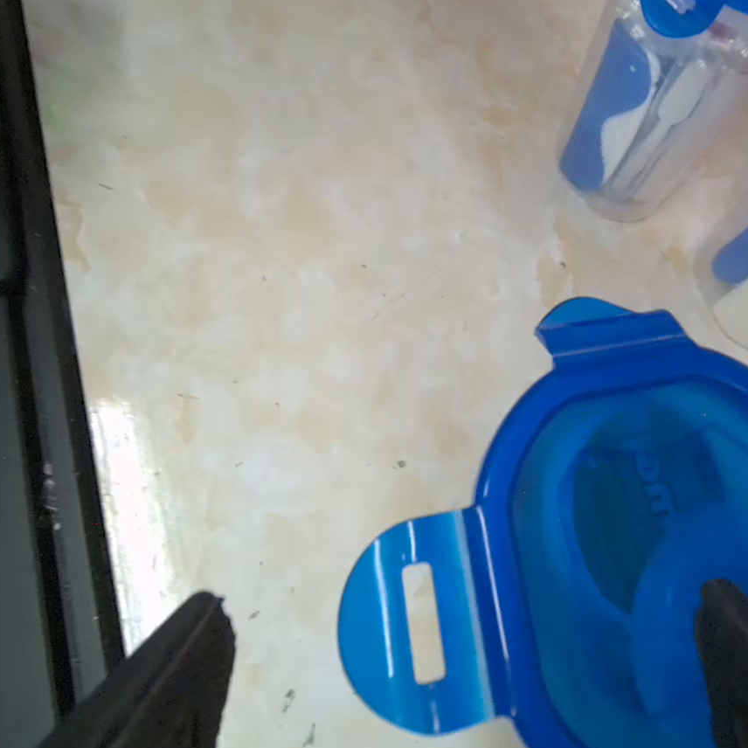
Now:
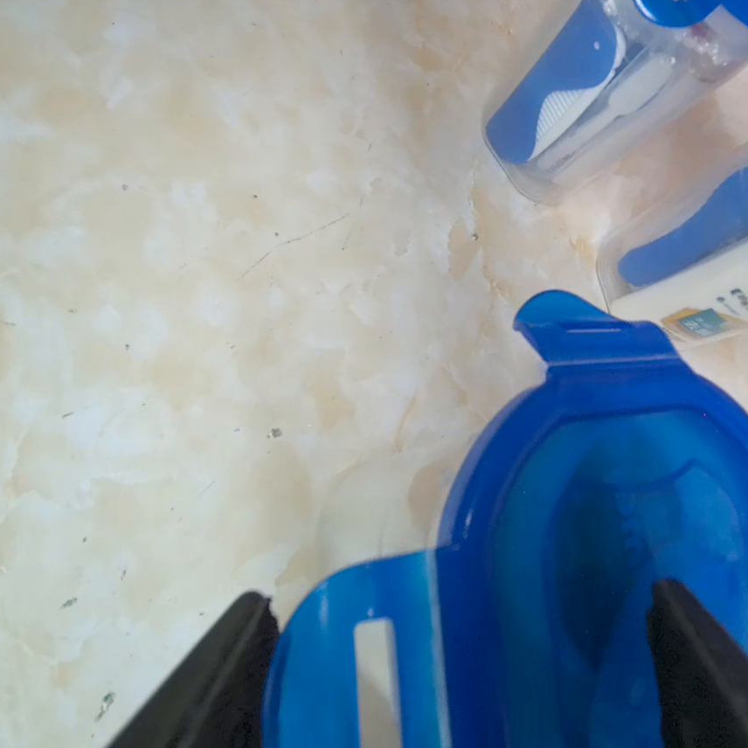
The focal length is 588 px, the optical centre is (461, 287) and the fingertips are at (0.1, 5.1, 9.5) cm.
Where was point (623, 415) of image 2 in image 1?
[630, 390]
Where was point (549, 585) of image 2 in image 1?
[570, 537]
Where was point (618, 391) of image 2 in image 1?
[622, 370]
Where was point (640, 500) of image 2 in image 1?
[666, 466]
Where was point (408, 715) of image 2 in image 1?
[448, 638]
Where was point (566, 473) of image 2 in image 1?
[578, 442]
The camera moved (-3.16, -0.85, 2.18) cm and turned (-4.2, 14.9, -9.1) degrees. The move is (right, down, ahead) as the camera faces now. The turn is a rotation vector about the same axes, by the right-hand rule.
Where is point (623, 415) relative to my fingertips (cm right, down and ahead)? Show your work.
In image 1: (630, 390)
Lens distortion: small
Without the rotation = (630, 390) rotated by (4.2, -14.9, 9.1) degrees = (458, 356)
Disparity in x = 458 − 623 = -165 px
Pixels from centre = 458 − 461 = -3 px
Depth = (focal length × move right − pixels from centre × move ahead) ÷ disparity = (588 × (-3.16) − (-3) × 2.18) ÷ (-165) = (-1858.08 − (-6.54)) ÷ (-165) = -1851.54 ÷ (-165) = 11.2 cm
Right of the camera = (x − centre x) × depth ÷ focal length = (623 − 461) × 11.2 ÷ 588 = 3.1 cm
Down from the camera = (y − centre y) × depth ÷ focal length = (415 − 287) × 11.2 ÷ 588 = 2.4 cm
From the fingertips = (right, down, depth) − fingertips = (3.1, 2.4, 11.2) − (0.1, 5.1, 9.5) = (3.0, -2.7, 1.7) cm
Would closing now pinch that exact spot? no
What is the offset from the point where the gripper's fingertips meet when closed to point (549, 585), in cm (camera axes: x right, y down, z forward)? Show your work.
In image 1: (570, 537)
Lens distortion: small
Without the rotation = (570, 537) rotated by (4.2, -14.9, 9.1) degrees = (379, 488)
Disparity in x = 379 − 549 = -170 px
Pixels from centre = 379 − 461 = -82 px
Depth = (focal length × move right − pixels from centre × move ahead) ÷ disparity = (588 × (-3.16) − (-82) × 2.18) ÷ (-170) = (-1858.08 − (-178.76)) ÷ (-170) = -1679.32 ÷ (-170) = 9.9 cm
Right of the camera ≈ 1.5 cm
Down from the camera ≈ 4.7 cm
From the fingertips = (right, down, depth) − fingertips = (1.5, 4.7, 9.9) − (0.1, 5.1, 9.5) = (1.4, -0.4, 0.4) cm
Would closing now pinch that exact spot? maybe
